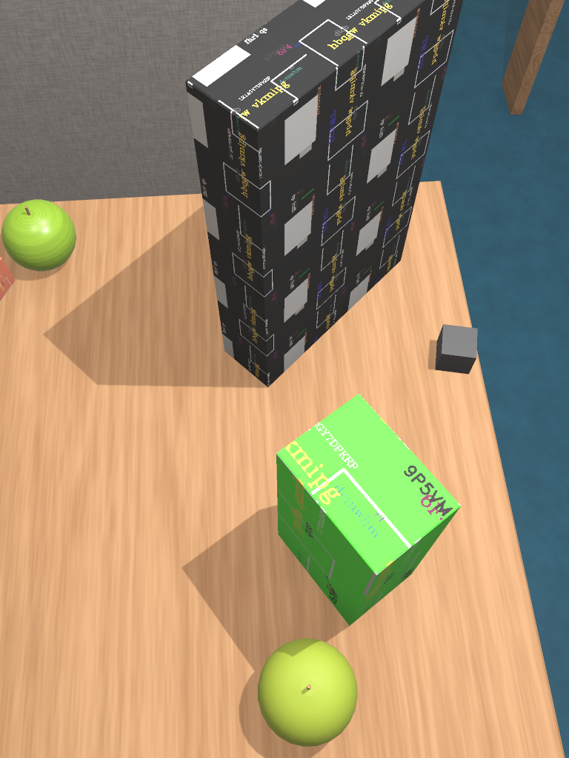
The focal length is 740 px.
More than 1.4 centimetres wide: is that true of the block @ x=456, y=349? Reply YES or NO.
YES
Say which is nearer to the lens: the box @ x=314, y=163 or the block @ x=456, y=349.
the box
